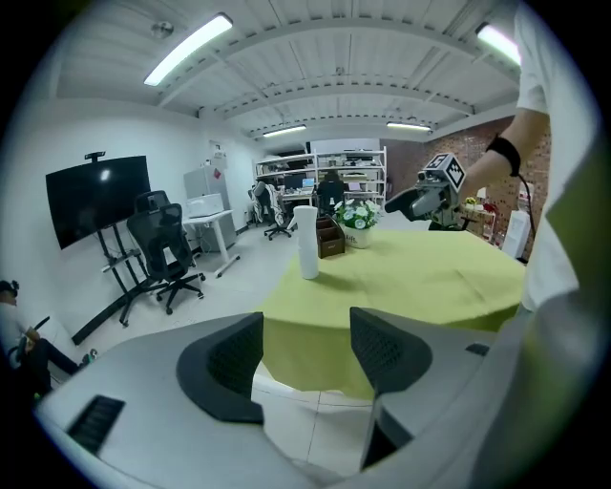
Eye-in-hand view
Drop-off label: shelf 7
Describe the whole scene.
A table with a yellow-green cloth stands in a bright office or lab, holding a white cylinder, a dark brown organizer and a pot of white flowers. A person at the right has a gripper device near the table, and another person sits at the left edge. Behind are office chairs, a large dark screen on a stand, desks and shelves.

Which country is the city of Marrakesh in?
Morocco

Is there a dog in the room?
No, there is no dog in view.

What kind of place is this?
An office or lab room

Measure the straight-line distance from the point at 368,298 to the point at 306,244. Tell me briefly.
approx 0.6 feet

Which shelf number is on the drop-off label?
The label says shelf 7.

